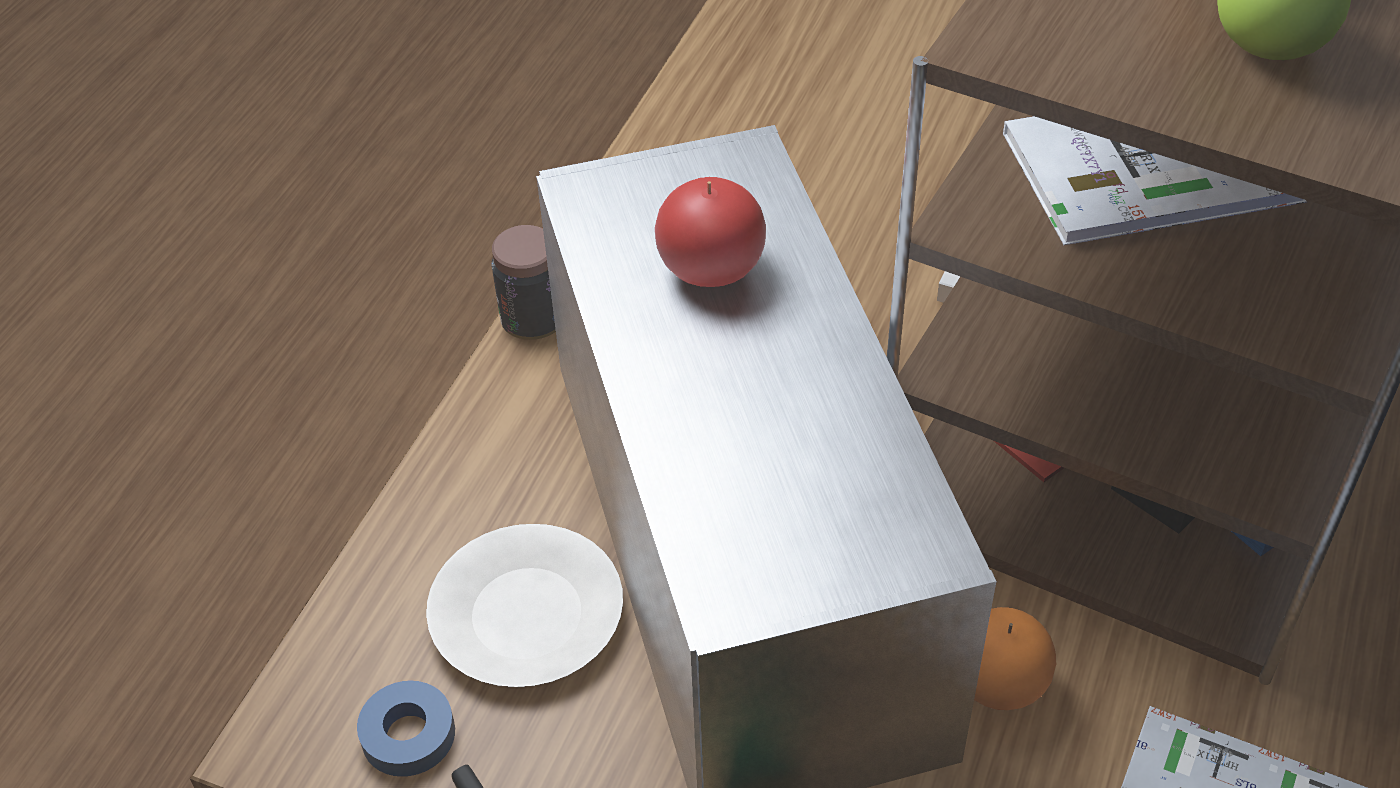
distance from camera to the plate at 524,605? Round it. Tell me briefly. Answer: 1.3 meters.
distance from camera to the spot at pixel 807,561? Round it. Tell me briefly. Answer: 1.1 meters.
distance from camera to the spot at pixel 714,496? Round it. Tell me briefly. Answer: 1.1 meters.
